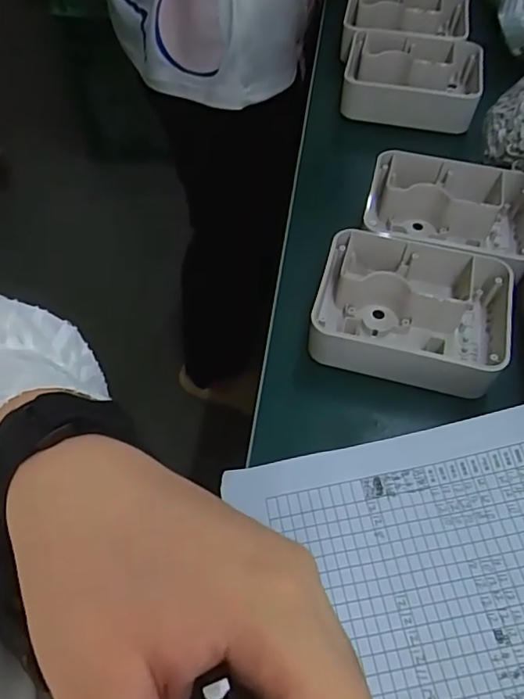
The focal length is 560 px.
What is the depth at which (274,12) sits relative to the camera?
557 mm

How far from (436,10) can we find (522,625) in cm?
60.0

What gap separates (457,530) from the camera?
0.287 meters

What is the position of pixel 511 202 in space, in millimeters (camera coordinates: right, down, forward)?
(204, -120, 458)

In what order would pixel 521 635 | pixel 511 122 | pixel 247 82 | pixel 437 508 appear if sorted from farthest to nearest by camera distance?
pixel 247 82, pixel 511 122, pixel 437 508, pixel 521 635

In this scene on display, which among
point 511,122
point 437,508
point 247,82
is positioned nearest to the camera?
point 437,508

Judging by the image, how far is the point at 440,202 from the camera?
0.445 metres

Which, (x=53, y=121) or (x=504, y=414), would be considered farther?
(x=53, y=121)

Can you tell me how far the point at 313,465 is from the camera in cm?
31.0

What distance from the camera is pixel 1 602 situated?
20.3 cm

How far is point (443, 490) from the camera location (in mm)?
297

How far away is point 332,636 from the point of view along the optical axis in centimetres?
15.5

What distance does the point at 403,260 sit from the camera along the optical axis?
0.415m

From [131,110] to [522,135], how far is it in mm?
1338

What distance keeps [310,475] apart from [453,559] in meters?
0.082

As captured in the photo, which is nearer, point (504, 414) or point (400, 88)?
point (504, 414)

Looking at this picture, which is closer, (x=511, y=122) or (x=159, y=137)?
(x=511, y=122)

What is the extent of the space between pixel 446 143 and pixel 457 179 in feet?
0.345

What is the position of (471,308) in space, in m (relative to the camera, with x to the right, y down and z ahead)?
(0.155, -0.030, 0.413)

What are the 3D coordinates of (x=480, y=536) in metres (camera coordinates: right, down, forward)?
(0.111, 0.095, 0.284)

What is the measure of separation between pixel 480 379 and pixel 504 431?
0.060 metres

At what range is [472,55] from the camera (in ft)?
1.856
